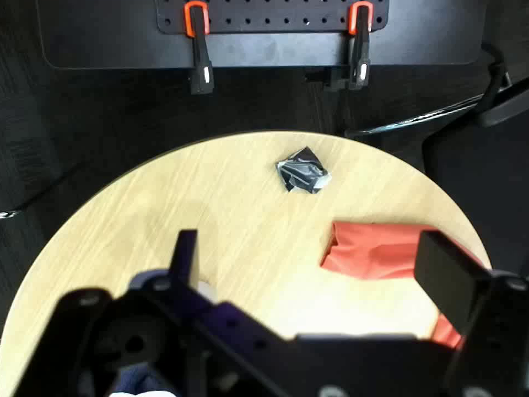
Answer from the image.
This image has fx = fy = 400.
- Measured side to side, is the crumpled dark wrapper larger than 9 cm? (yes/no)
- no
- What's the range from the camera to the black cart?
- 54.3 cm
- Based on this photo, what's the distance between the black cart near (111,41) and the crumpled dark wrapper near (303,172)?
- 32.9 cm
